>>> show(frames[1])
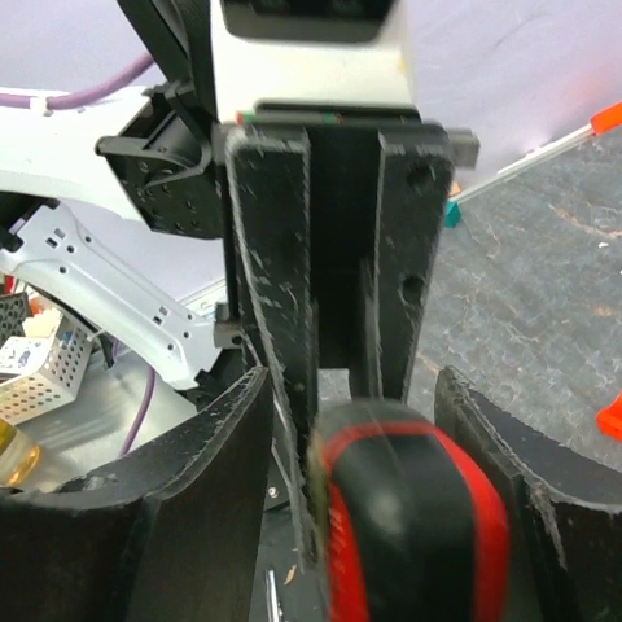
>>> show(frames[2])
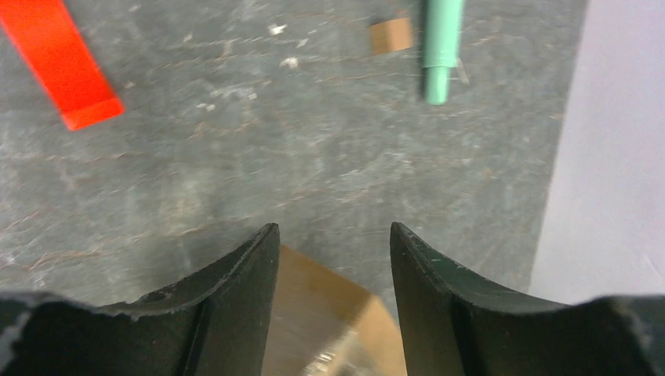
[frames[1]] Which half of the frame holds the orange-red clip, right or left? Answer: right
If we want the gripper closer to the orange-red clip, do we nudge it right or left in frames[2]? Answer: left
